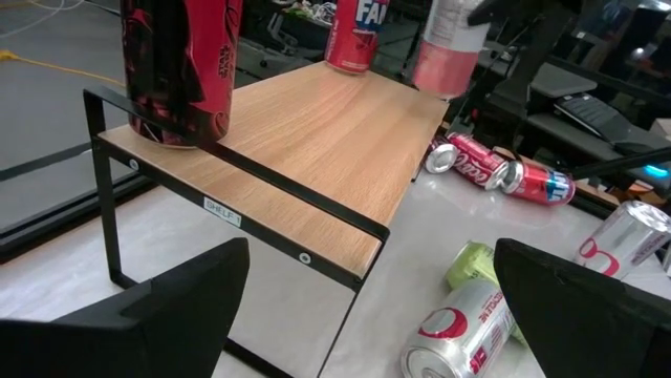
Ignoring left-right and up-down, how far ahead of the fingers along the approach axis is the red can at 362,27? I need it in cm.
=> It's 39.5 cm.
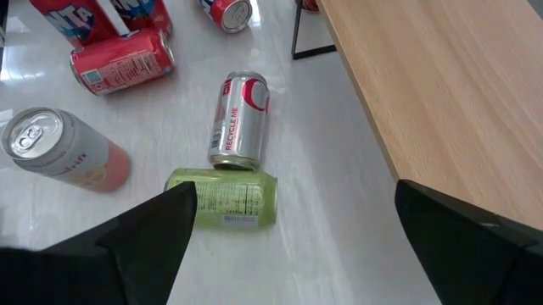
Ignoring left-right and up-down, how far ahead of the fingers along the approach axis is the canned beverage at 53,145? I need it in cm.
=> It's 13.7 cm.
